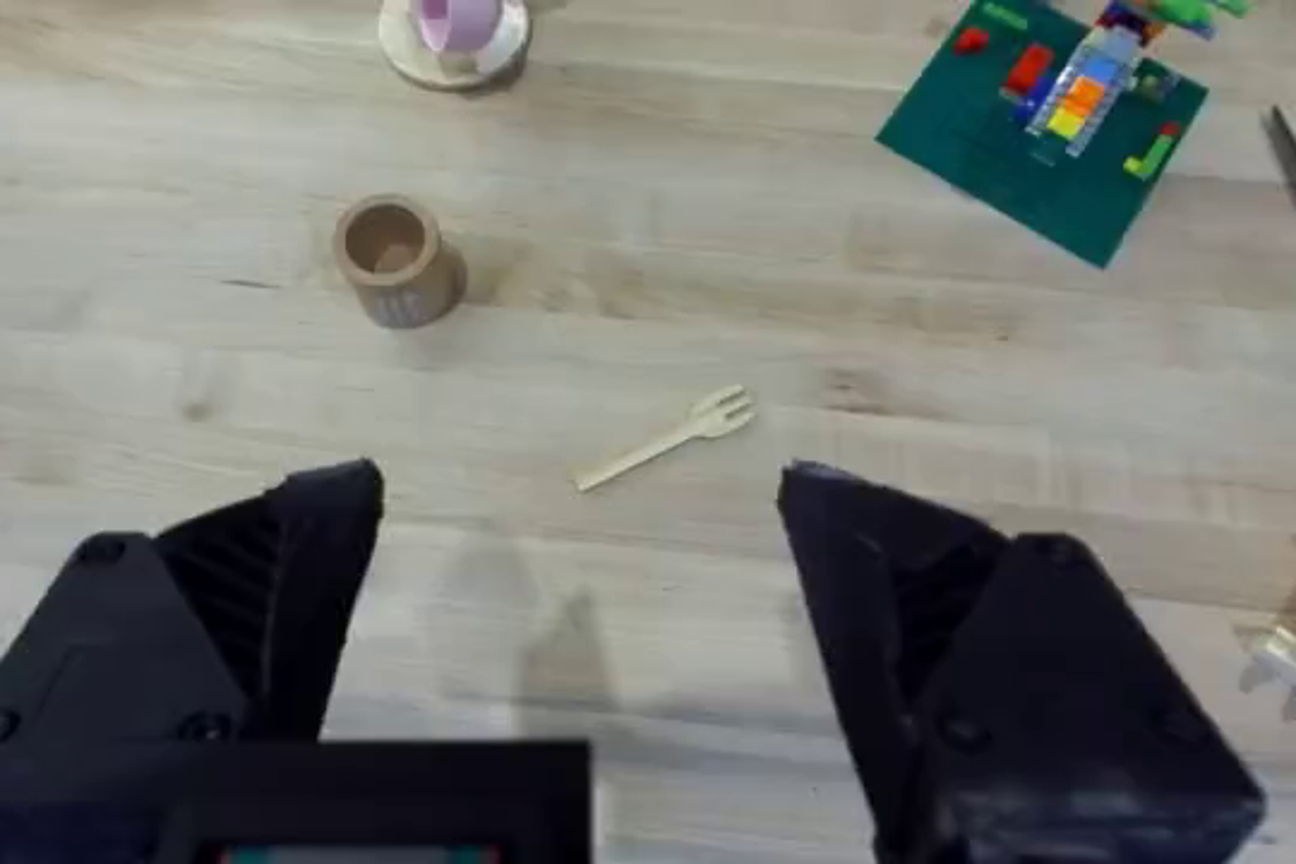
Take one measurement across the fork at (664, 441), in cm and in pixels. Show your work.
Real size ≈ 11.4 cm
Edge pixels: (575, 486), (751, 398)
Size in the image = √((751 − 575)² + (486 − 398)²) = 197 px
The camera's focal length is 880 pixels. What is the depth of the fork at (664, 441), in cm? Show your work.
Depth = focal length × real size ÷ size in the image = 880 × 11.4 ÷ 197 = 50.9 cm
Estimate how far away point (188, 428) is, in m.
0.51
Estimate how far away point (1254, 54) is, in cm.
58.5
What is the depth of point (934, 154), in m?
0.56
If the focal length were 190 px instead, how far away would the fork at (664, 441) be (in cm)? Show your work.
Depth = focal length × real size ÷ size in the image = 190 × 11.4 ÷ 197 = 11.0 cm
